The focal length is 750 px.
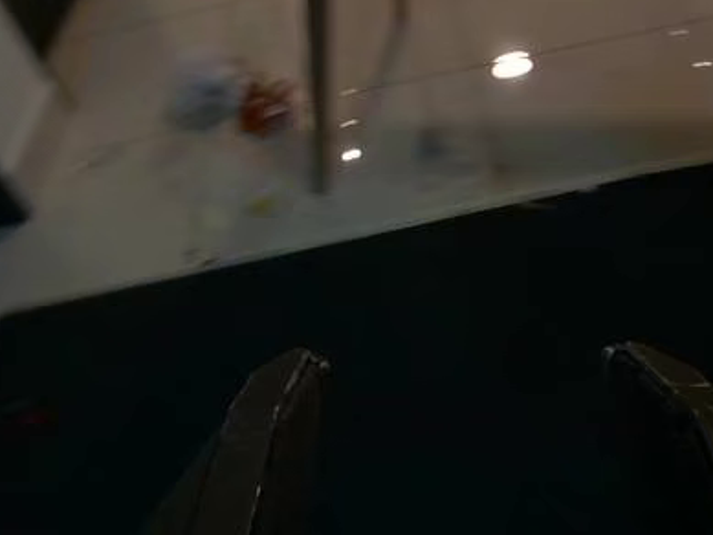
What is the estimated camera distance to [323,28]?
3.485 ft

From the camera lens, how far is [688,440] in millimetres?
79

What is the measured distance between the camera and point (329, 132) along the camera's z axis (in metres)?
1.19

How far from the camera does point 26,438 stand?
3.431ft

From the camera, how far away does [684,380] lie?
8.7cm

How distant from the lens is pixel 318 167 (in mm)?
1231
